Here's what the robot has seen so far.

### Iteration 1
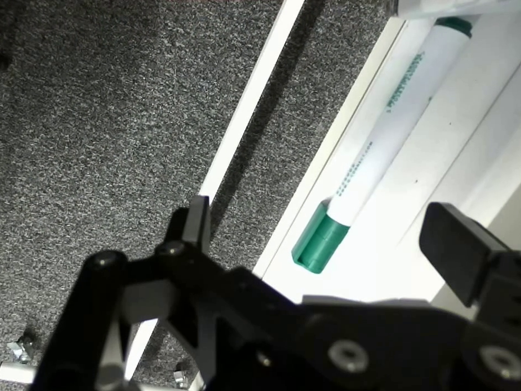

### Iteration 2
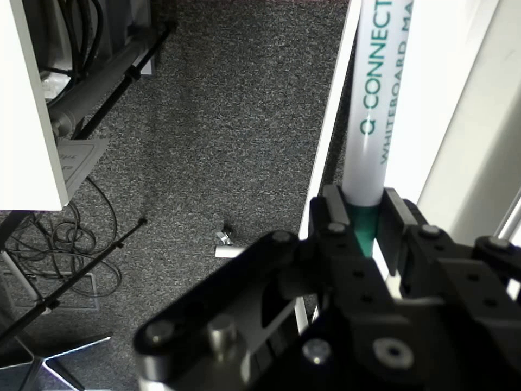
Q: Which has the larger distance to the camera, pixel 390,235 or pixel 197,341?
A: pixel 390,235
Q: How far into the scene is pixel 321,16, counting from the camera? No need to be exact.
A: roughly 103 cm
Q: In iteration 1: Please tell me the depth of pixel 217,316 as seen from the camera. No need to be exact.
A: roughly 10 cm
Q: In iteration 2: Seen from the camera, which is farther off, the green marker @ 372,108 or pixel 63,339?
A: pixel 63,339
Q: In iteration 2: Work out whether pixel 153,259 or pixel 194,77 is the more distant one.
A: pixel 153,259
